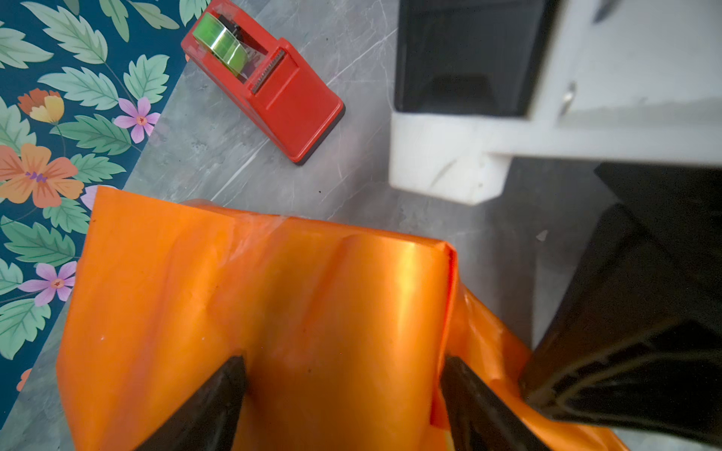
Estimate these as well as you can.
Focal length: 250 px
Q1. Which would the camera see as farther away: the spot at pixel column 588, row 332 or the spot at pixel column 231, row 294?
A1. spot at pixel column 231, row 294

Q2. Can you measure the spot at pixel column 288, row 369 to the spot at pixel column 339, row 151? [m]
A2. 0.156

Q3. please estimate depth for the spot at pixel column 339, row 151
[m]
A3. 0.202

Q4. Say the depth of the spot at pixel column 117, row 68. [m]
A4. 0.352

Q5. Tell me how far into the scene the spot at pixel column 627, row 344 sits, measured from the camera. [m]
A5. 0.065

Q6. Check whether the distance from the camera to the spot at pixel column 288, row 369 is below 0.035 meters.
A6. No.

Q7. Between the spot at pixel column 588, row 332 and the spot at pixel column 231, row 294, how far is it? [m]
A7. 0.129

